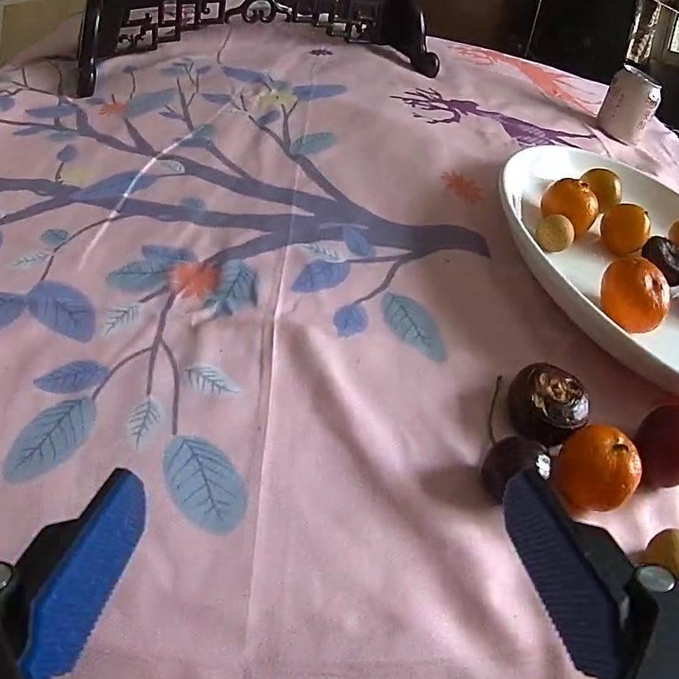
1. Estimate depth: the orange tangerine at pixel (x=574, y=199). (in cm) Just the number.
29.6
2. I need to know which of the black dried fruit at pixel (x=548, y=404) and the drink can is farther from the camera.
drink can
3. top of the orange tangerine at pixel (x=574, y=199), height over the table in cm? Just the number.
4.0
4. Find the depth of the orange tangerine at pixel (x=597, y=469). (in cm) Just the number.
17.9
